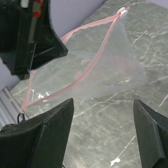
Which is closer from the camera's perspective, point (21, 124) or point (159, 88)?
point (21, 124)

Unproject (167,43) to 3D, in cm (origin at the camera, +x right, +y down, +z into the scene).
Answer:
(30.8, -15.0, 52.2)

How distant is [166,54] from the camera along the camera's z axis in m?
0.505

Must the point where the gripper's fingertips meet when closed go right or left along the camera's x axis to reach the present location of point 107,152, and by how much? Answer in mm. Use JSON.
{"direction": "right", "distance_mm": 51}

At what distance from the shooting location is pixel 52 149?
99mm

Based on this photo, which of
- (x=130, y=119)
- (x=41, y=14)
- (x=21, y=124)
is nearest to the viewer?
(x=21, y=124)

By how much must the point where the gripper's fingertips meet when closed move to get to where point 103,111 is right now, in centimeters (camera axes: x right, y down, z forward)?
(4.7, 7.4, 36.0)

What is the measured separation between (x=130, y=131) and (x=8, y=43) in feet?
1.319

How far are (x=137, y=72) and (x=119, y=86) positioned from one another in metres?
0.081

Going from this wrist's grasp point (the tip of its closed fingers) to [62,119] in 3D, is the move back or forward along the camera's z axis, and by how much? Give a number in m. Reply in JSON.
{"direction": "back", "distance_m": 0.026}

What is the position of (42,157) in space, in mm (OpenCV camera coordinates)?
(-22, 40, 87)

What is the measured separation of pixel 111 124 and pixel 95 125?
0.054m

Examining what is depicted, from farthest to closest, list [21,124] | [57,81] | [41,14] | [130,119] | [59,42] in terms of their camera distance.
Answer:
[57,81] > [130,119] > [59,42] > [41,14] > [21,124]

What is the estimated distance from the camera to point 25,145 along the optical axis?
2.77 inches

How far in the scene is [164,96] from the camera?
451 mm

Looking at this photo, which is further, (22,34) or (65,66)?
(65,66)

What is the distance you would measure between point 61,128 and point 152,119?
0.219ft

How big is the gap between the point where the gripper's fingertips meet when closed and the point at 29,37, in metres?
0.097

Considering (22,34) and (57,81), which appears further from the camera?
(57,81)

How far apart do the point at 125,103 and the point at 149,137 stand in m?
0.417

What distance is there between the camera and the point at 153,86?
478 millimetres

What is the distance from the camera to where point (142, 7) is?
63.9 centimetres

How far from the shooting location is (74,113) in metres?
0.543

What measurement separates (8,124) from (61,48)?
494 millimetres

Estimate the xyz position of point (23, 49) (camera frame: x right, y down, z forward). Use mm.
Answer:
(-60, -35, 165)

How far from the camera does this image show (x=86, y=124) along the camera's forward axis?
1.676 feet

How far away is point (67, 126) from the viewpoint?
0.134 metres
